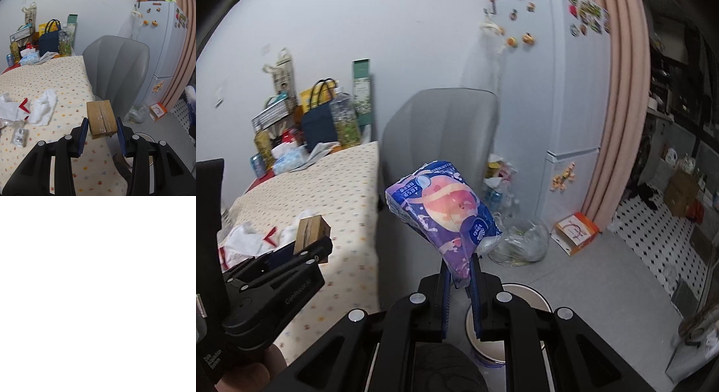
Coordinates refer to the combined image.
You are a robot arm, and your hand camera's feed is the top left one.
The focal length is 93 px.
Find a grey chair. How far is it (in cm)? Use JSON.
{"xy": [116, 71], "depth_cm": 56.2}
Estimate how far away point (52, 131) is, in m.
0.177
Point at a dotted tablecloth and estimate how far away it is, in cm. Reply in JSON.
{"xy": [53, 78], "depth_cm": 33.5}
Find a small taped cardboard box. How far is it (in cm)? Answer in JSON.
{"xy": [101, 117], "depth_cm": 10.9}
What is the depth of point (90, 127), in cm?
10.4
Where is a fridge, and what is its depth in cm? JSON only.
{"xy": [166, 45], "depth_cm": 59.2}
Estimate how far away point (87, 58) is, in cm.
61.3
